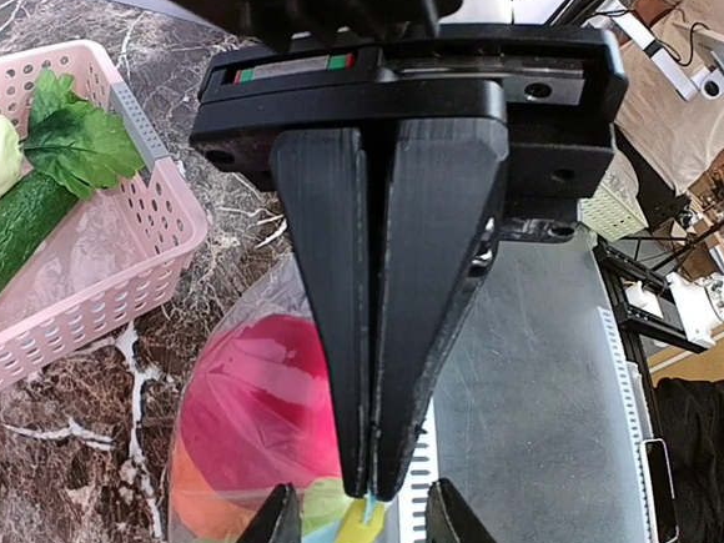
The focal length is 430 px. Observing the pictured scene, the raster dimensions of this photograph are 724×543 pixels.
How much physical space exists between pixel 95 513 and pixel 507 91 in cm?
27.5

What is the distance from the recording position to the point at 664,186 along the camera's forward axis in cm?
82.6

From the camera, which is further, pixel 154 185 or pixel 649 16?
pixel 649 16

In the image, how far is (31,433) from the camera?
0.187 meters

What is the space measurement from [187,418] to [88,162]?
19.8 centimetres

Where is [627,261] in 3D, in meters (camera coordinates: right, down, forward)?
(0.459, -0.017, 0.645)

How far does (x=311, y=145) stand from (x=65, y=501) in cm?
24.4

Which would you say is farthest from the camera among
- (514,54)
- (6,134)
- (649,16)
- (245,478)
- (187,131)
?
(649,16)

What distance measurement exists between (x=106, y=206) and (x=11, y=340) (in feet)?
0.532

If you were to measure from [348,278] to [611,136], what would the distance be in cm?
6.8

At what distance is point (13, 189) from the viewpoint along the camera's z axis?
209 mm

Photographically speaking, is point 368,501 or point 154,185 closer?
point 368,501

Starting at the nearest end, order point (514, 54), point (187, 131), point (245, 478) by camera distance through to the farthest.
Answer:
point (514, 54), point (245, 478), point (187, 131)

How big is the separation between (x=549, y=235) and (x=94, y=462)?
25.9cm

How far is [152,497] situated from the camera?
0.208 meters

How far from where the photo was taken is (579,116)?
86 mm

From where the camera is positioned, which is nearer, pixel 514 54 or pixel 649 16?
pixel 514 54

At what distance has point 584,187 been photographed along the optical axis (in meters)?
0.101

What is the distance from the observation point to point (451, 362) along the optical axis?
36.8 centimetres

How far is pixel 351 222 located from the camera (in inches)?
3.12

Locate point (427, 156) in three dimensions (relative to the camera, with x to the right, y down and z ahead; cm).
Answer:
(1.2, -2.0, 7.4)

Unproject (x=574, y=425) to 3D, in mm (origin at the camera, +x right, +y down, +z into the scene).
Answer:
(235, 169, 412)

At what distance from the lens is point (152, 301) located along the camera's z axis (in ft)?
0.828
